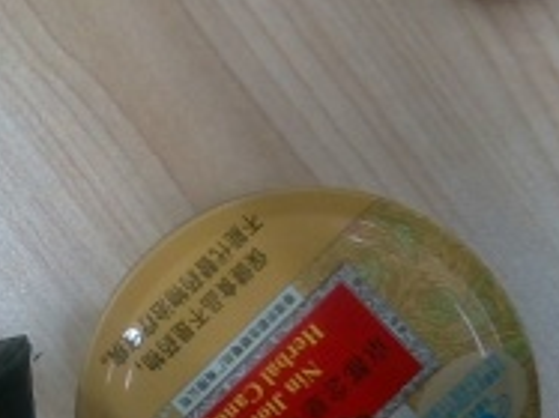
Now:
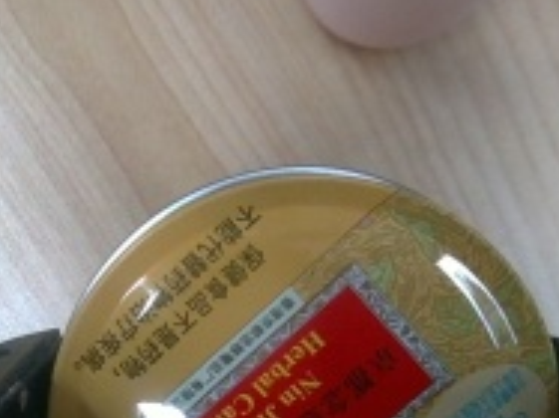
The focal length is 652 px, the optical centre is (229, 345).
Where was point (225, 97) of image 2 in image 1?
[314, 82]
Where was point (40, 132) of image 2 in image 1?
[67, 150]
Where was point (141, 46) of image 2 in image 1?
[197, 23]
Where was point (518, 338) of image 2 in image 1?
moved
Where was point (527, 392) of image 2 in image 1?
moved
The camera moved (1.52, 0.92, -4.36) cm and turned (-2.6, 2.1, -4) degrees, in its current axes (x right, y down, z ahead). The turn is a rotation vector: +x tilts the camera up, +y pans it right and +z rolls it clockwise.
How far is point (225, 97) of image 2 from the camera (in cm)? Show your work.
In image 1: (314, 82)
Lens distortion: small
Without the rotation = (314, 82) rotated by (2.6, -2.1, 4) degrees = (311, 54)
Disparity in x = 311 − 225 = 86 px
Pixels from centre = 311 − 229 = 82 px
Depth = (focal length × move right − pixels from centre × move ahead) ÷ disparity = (652 × 1.52 − 82 × (-4.36)) ÷ 86 = (991.04 − (-357.52)) ÷ 86 = 1348.56 ÷ 86 = 15.7 cm
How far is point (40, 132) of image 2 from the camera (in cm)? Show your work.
In image 1: (67, 150)
Lens distortion: small
Without the rotation = (67, 150) rotated by (2.6, -2.1, 4) degrees = (54, 103)
Disparity in y = 103 − 132 = -29 px
Pixels from centre = 103 − 345 = -242 px
Depth = (focal length × move down − pixels from centre × move ahead) ÷ disparity = (652 × 0.92 − (-242) × (-4.36)) ÷ (-29) = (599.84 − 1055.12) ÷ (-29) = -455.28 ÷ (-29) = 15.7 cm
